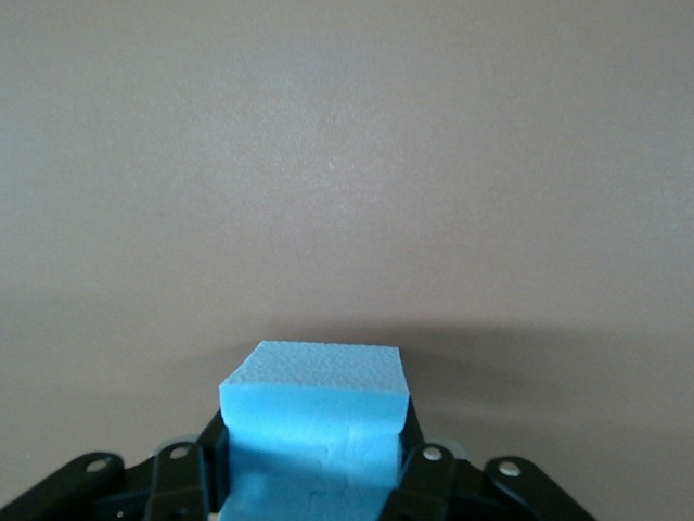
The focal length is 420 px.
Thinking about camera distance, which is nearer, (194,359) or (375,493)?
(375,493)

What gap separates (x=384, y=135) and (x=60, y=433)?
20.2 cm

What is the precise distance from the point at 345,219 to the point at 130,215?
0.098 m

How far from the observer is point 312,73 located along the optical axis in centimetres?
18.2

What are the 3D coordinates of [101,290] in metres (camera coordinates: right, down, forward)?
(-0.114, 0.013, 0.191)

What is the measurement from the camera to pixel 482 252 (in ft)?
0.589

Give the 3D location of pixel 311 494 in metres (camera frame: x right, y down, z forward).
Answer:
(-0.011, 0.069, 0.125)

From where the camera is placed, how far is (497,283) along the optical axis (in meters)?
0.179

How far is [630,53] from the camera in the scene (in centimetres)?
17.4

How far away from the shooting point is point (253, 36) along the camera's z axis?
0.184 metres

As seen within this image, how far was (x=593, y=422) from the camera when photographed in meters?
0.178

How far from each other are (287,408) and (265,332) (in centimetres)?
6.5

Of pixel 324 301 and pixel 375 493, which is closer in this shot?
pixel 375 493

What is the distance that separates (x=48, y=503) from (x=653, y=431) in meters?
0.214

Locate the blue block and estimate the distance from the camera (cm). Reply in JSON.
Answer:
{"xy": [315, 423], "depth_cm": 12.5}

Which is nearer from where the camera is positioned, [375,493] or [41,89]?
[375,493]

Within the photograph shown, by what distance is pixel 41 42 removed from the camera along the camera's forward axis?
19.0 cm

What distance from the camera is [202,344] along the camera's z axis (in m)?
0.188
